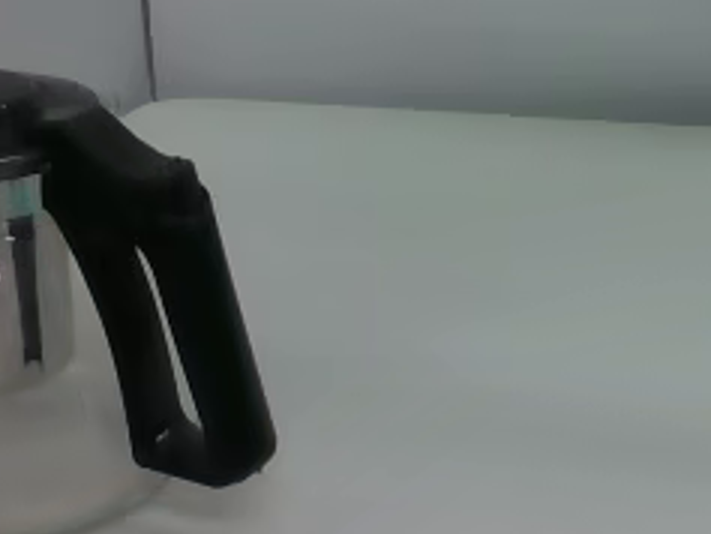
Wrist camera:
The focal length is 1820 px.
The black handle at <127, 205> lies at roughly 0.469 m from the camera.
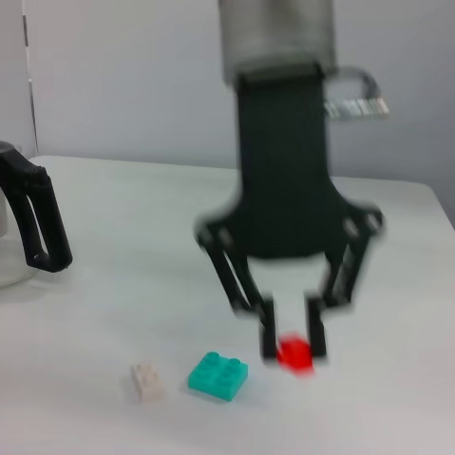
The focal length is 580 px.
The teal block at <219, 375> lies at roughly 0.381 m from the camera.
